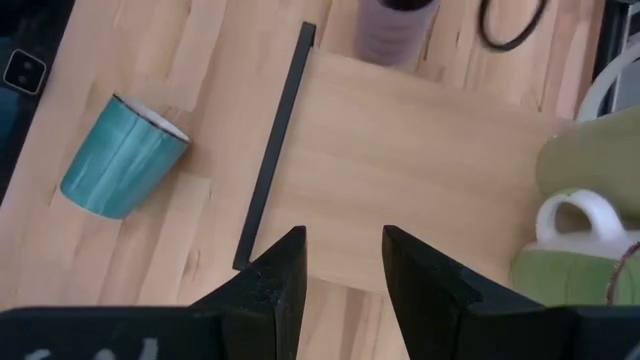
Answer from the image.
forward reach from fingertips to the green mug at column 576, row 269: 81 mm
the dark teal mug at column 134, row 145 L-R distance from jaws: left: 198 mm
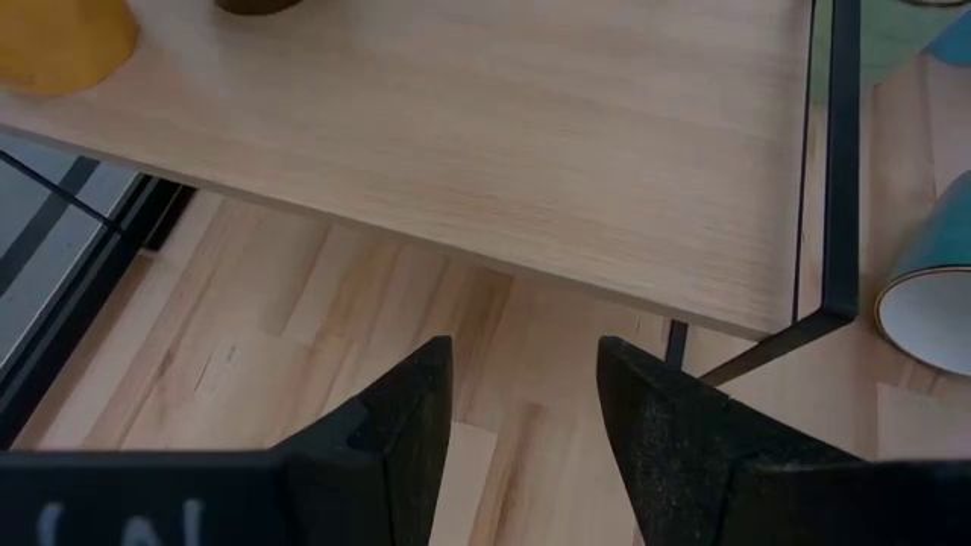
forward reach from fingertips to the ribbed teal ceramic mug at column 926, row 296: 184 mm
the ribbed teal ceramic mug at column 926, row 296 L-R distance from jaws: right: 260 mm
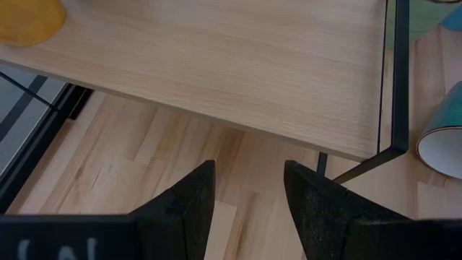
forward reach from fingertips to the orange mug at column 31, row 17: 144 mm
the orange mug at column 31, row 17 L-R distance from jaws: left: 200 mm
